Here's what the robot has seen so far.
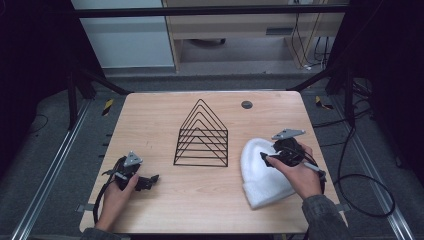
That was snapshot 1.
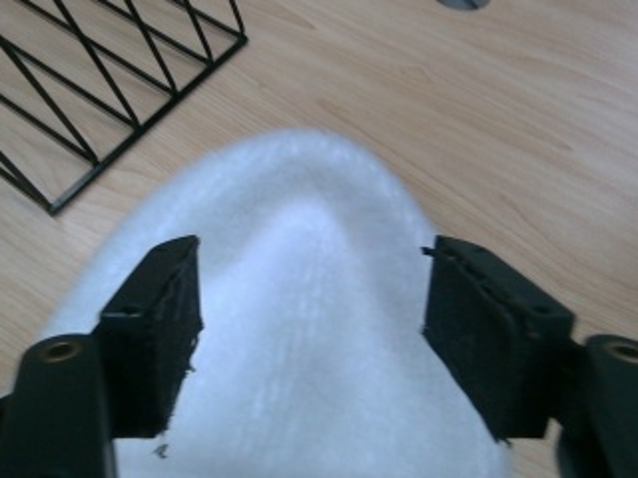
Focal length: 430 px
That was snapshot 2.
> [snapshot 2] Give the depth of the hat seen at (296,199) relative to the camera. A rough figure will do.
Somewhere near 193 millimeters.
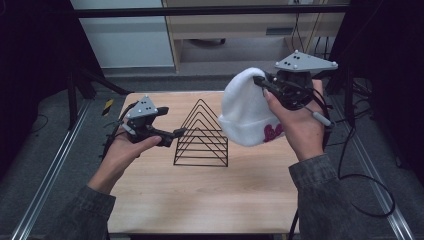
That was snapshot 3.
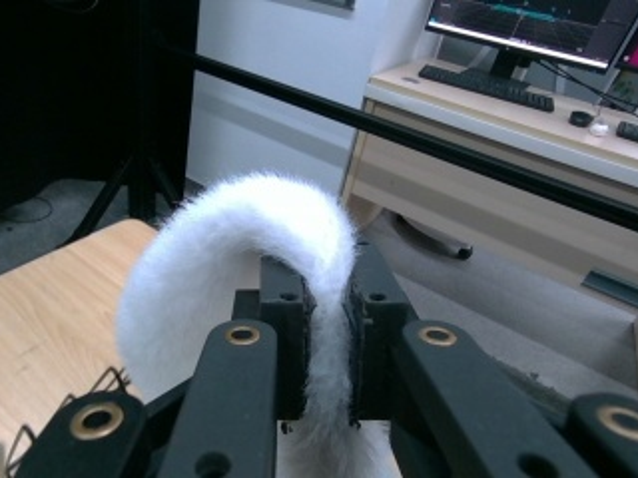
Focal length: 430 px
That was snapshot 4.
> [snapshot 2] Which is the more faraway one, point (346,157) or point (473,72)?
Point (473,72) lies farther out.
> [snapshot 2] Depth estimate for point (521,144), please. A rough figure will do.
267 millimeters.
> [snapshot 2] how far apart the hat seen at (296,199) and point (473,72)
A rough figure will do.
roughly 171 millimeters
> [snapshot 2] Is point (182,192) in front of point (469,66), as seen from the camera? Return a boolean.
True
